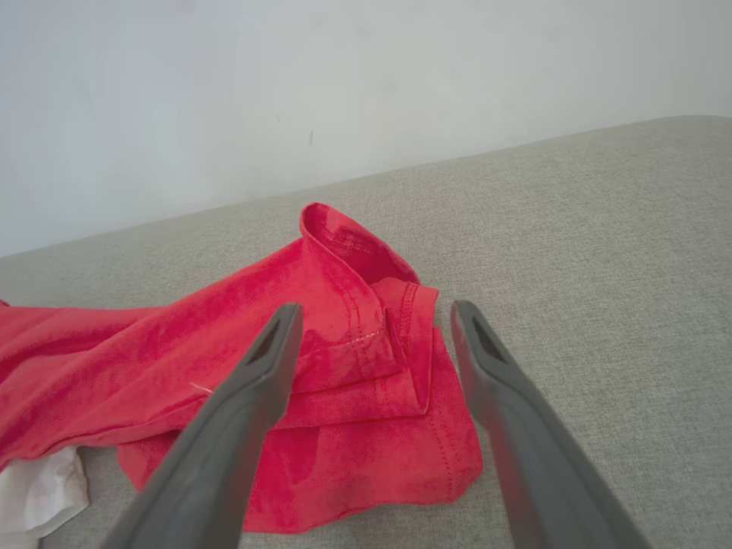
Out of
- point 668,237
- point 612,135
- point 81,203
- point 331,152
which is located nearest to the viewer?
point 668,237

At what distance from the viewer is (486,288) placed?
22.7 cm

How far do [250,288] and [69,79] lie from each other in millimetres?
502

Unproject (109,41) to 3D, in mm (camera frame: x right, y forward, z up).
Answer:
(-318, 484, 290)

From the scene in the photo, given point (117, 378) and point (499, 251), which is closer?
point (117, 378)

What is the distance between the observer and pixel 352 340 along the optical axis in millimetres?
166

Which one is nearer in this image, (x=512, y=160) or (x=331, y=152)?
(x=512, y=160)

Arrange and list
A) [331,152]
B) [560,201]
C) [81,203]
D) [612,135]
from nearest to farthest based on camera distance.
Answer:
1. [560,201]
2. [612,135]
3. [331,152]
4. [81,203]

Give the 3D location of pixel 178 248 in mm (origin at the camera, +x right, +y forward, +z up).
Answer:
(-181, 372, 25)

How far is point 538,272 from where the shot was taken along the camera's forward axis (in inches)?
8.88

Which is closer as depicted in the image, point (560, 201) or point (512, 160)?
point (560, 201)

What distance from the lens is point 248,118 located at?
1.752ft

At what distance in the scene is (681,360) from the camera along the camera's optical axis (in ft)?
0.54

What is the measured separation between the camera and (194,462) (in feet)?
0.20

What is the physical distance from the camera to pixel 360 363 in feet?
0.55

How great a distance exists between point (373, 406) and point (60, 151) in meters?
0.67

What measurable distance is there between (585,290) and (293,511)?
0.19 metres

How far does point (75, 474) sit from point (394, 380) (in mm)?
187

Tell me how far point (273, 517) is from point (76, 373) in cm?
13.1

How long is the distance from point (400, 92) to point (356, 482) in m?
0.48

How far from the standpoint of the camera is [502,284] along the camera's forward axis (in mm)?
226

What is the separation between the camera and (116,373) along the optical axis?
0.659ft

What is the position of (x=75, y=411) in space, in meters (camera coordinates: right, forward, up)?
(-0.150, 0.189, -0.070)
